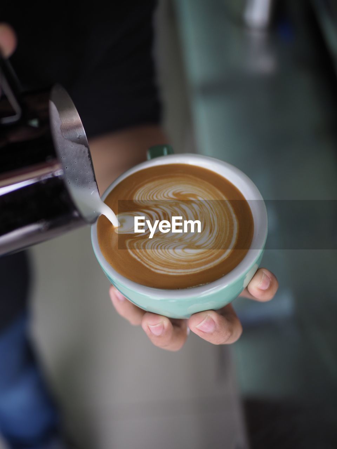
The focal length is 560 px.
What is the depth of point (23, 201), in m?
0.29
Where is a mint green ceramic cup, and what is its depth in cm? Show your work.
Location: (200, 293)
Opposite edges: (160, 314), (234, 167)
Size in pixels = sqrt((234 - 160)^2 + (314 - 167)^2) = 165 px
Actual size ≈ 9.4 cm
Depth = focal length * actual size / size in pixels = 560 * 9.4 / 165 = 31.9 cm
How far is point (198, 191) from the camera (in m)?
0.37
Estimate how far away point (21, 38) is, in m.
0.43
